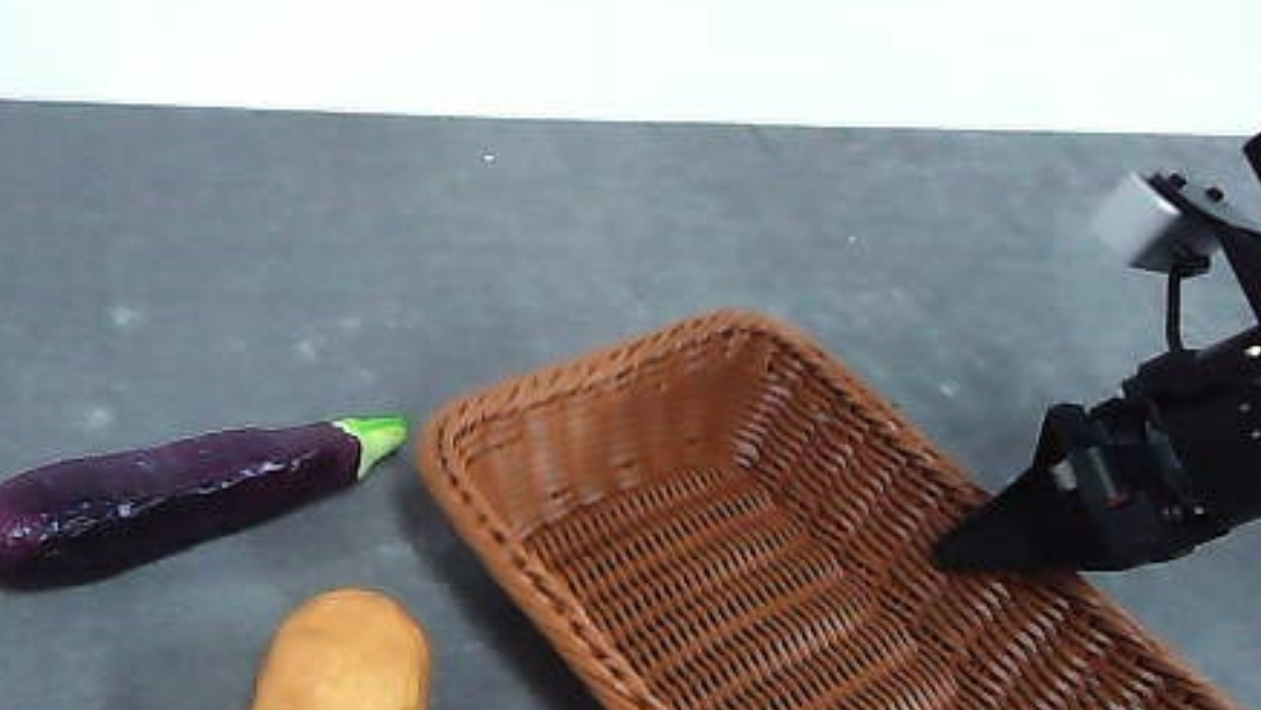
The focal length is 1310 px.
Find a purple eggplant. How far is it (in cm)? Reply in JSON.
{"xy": [96, 515], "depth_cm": 46.3}
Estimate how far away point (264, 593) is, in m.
0.498
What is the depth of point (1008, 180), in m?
0.896
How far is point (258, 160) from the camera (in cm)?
72.6
